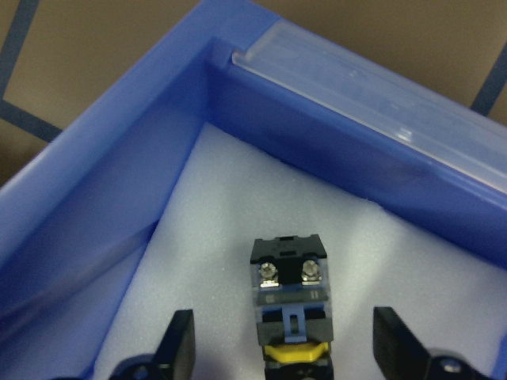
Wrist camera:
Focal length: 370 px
how much left or right till im lined up with the yellow-capped button
Reply in plain English.
Answer:
It's 0.6 centimetres right.
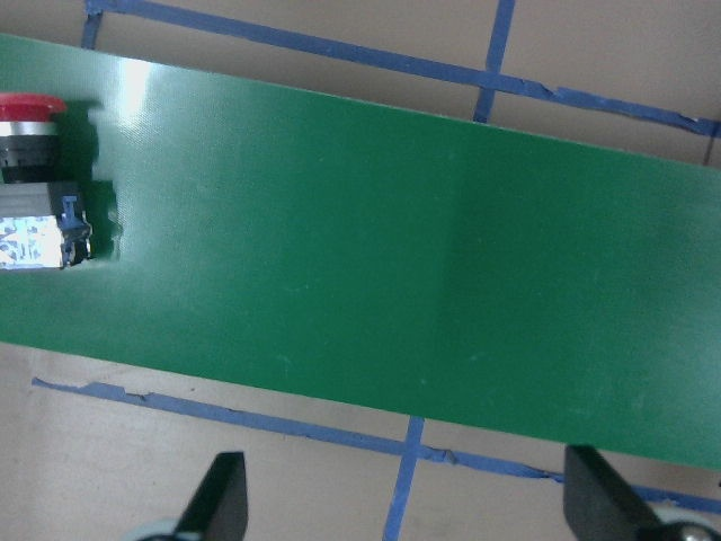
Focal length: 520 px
how much left or right till im lined up with the red button
Reply in plain English.
Answer:
It's 16.7 centimetres left.
